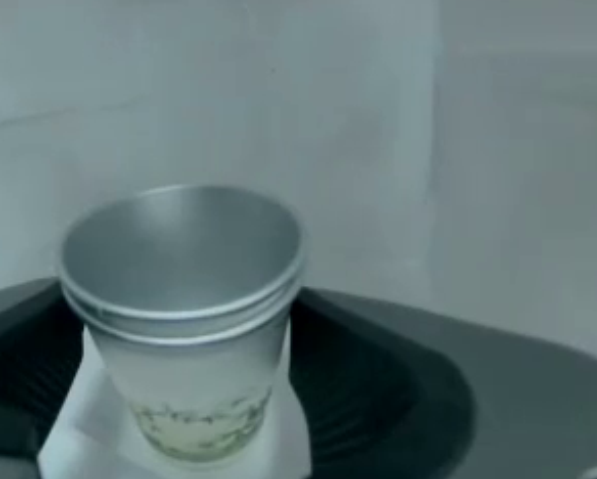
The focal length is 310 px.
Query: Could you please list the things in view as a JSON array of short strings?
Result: ["stacked cups", "black gripper fingers", "white sheet-like object", "grey surface", "pale wall-like background"]
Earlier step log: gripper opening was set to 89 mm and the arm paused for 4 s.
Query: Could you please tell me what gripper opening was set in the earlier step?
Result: 89 mm
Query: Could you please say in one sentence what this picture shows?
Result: A small stack of pale cups with a leafy pattern near the base stands upright between dark gripper fingers, in front of a plain grey background.
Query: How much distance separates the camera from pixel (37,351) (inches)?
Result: 2.3 inches.
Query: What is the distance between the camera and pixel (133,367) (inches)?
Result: 2.8 inches.
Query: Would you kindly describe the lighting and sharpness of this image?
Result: Dim, bluish-green tint, slightly blurry
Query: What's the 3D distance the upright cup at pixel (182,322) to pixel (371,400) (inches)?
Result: 1.7 inches.
